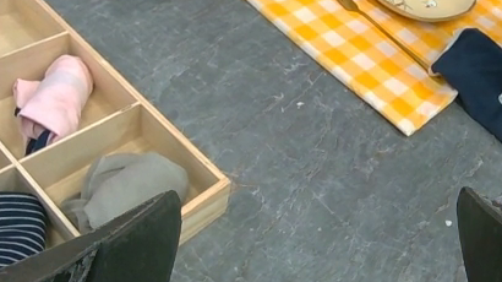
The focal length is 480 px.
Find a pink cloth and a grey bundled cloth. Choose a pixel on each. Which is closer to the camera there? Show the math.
Pink cloth: pixel (50, 104), depth ≈ 39.5 cm
Grey bundled cloth: pixel (121, 182), depth ≈ 35.3 cm
Depths: 35.3 < 39.5
Answer: grey bundled cloth
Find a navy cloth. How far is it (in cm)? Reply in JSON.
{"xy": [475, 65], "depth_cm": 60.3}
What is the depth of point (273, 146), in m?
0.489
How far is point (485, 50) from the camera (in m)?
0.620
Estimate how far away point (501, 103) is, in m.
0.593
